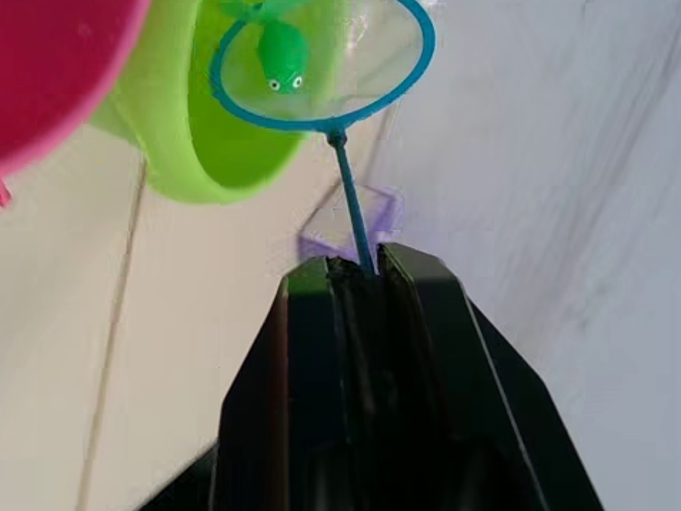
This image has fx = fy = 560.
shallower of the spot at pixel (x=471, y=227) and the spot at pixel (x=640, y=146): The spot at pixel (x=640, y=146)
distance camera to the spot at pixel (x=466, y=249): 68.8 centimetres
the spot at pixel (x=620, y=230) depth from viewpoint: 61.5 centimetres
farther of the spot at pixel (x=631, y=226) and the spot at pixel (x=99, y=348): The spot at pixel (x=631, y=226)
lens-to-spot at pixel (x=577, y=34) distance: 59.2 centimetres
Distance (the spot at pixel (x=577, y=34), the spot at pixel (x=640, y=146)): 13.3 centimetres
